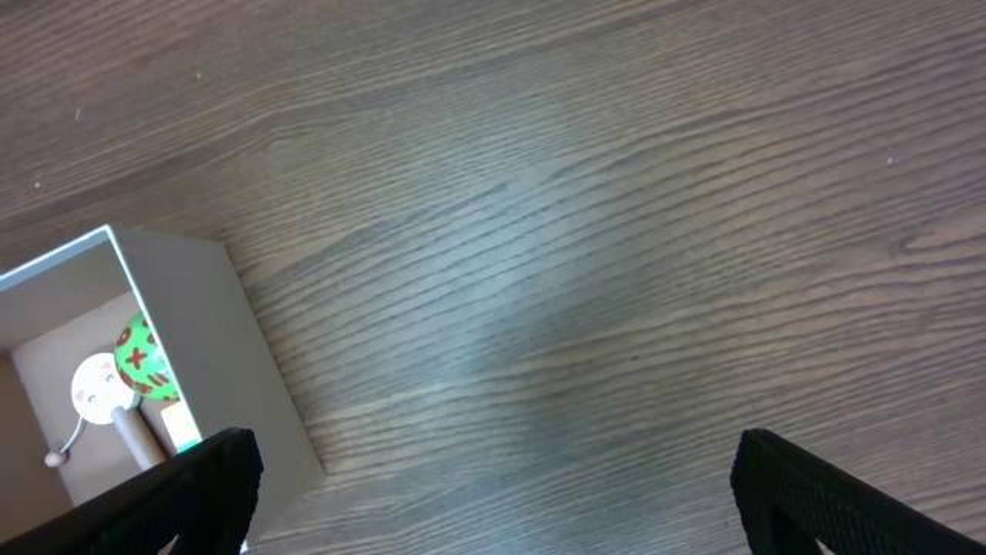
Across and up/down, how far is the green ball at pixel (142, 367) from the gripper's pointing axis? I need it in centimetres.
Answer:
It's 20.9 centimetres left and 10.3 centimetres down.
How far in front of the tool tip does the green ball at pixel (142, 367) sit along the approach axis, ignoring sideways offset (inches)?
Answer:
Estimated 6.9 inches.
